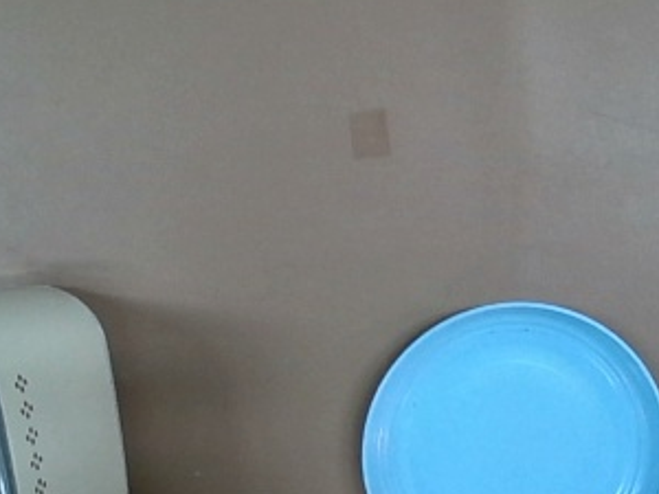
What's the z-distance of the point at x=389, y=163 from the camera? (Unit: cm) Just the number.

55.7

What distance separates the point at x=600, y=262 from the camera? (Unit: cm) Just the number.

54.8

What's the distance to the point at x=242, y=429 from the camera position? (Unit: cm) Just the number.

56.3

Could you estimate how far the point at x=420, y=295 is from the camera? (Unit: cm) Just the number.

55.6

How far is the point at x=295, y=113 from me, looking through this camera? (Unit: cm) Just the number.

56.0

how about the point at x=372, y=205, is it farther than 91 cm from the camera
Write 1 for yes and 0 for no.

0

